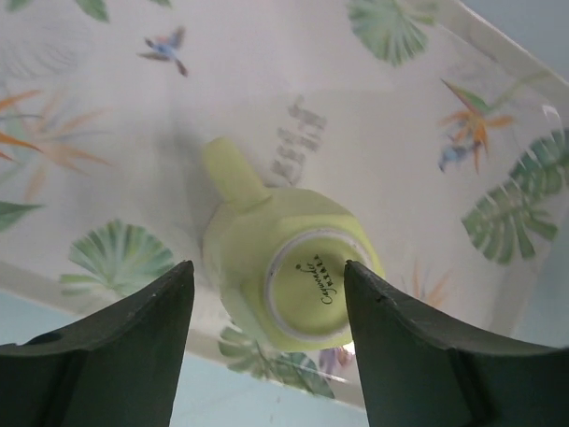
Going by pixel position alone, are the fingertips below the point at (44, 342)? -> no
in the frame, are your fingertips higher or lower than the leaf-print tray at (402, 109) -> lower
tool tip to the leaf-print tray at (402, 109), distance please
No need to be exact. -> 192mm
